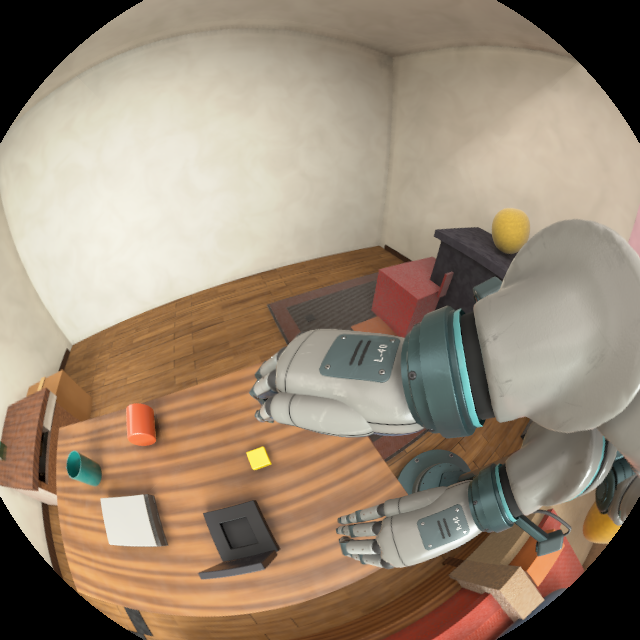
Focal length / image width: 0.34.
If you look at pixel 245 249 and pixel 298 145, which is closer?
pixel 298 145

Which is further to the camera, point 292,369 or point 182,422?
point 182,422

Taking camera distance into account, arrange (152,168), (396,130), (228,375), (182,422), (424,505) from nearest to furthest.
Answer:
(424,505) → (182,422) → (228,375) → (152,168) → (396,130)

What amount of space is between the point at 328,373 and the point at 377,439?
4.273 ft

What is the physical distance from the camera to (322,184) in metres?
2.236

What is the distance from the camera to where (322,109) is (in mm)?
1597

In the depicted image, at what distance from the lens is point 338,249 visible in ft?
9.693

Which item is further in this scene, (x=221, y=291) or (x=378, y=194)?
(x=378, y=194)

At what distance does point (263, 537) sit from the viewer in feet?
0.985

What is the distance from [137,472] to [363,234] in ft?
10.868

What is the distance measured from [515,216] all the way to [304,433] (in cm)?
171.6

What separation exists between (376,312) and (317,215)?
4.653 feet

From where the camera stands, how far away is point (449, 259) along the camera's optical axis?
1396mm

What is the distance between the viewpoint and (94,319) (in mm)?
1711

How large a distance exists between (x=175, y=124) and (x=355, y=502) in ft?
8.882

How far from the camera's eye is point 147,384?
55.37 inches

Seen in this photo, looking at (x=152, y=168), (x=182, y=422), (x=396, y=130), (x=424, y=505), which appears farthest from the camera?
(x=396, y=130)

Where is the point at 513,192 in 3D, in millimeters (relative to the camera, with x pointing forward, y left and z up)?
(1177, -1724, 1136)

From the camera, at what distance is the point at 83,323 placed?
1625mm

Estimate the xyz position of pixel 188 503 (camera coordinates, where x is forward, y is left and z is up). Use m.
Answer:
(0.348, 0.334, -0.467)

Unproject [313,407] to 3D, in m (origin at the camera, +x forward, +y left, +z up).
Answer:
(0.110, 0.003, -0.046)

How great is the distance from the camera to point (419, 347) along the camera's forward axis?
86 millimetres

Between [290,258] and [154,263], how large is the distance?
165.7 cm
